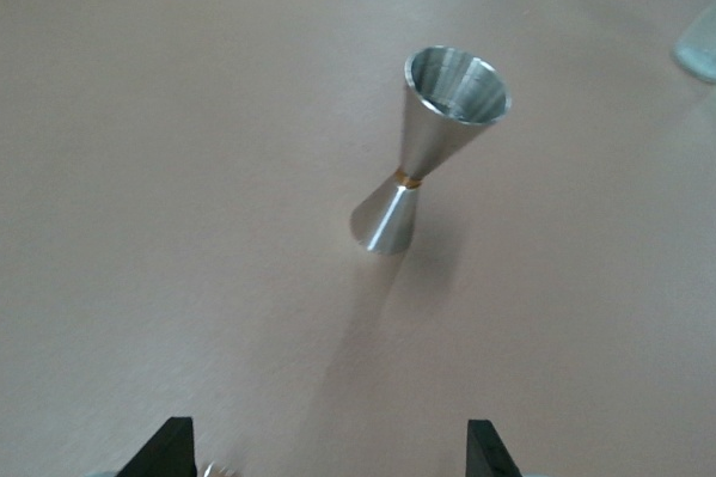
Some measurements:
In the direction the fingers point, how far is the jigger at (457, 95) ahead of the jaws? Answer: 0.064 meters
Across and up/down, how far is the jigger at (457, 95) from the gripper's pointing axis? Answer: Right by 0.055 meters; up by 0.131 meters
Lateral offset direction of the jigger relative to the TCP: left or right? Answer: Right
